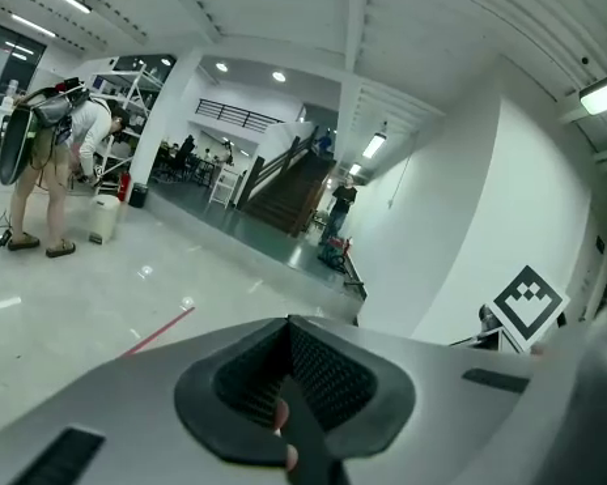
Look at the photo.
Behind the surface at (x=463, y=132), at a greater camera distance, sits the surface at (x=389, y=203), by 1.60m.
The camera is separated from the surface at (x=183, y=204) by 2.52m.
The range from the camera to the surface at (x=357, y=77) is 1.78m.
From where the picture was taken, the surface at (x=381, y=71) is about 1.73m away.
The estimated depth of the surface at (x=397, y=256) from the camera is 2.07m.
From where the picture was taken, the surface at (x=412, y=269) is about 1.65m away.
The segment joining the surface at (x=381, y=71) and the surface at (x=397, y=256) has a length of 2.12m.
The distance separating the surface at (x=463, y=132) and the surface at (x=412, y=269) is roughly 1.34m.
